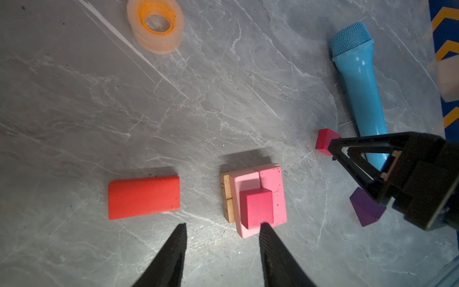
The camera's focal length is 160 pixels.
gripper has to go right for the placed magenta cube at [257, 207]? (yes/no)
yes
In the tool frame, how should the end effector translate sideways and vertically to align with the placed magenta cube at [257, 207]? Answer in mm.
right by 34 mm; down by 37 mm
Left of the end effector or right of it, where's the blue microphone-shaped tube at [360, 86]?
right
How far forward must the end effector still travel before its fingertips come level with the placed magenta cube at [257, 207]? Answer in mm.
about 51 mm
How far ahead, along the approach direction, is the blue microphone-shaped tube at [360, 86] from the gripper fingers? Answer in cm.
about 18.6 cm
